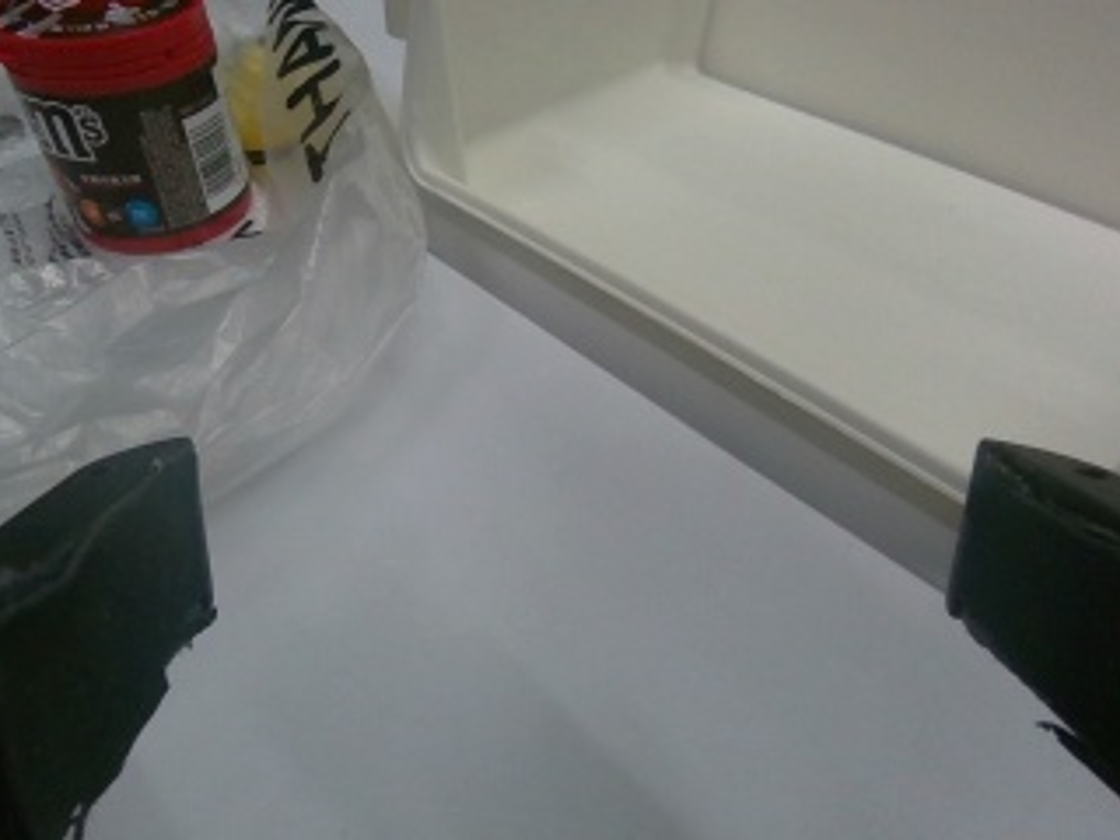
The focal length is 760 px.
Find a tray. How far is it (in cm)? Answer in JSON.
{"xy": [890, 264], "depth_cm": 27.0}
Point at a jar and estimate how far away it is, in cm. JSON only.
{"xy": [120, 124], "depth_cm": 23.6}
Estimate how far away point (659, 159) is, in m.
0.319
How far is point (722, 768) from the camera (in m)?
0.155
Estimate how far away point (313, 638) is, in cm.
17.1
